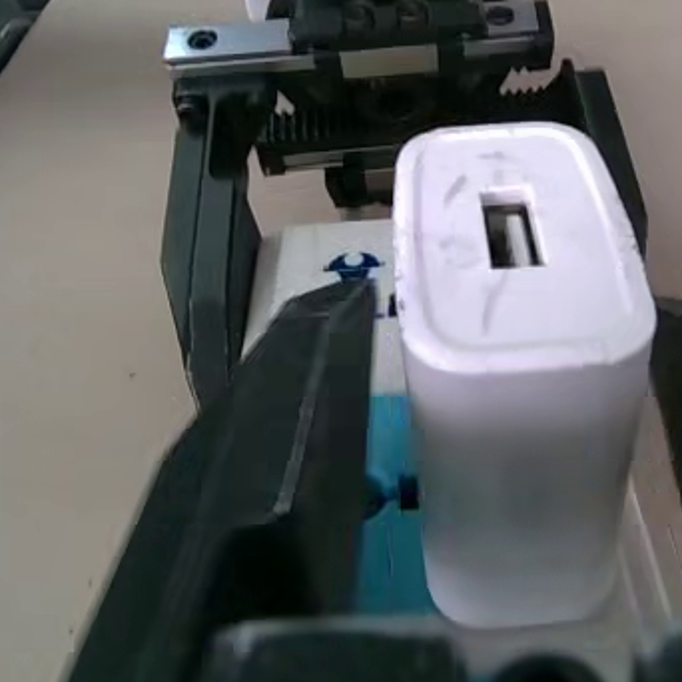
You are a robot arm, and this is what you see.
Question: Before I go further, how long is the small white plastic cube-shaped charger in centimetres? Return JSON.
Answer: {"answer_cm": 6.3}

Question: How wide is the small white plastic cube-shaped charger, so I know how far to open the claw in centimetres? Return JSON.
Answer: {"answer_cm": 2.5}

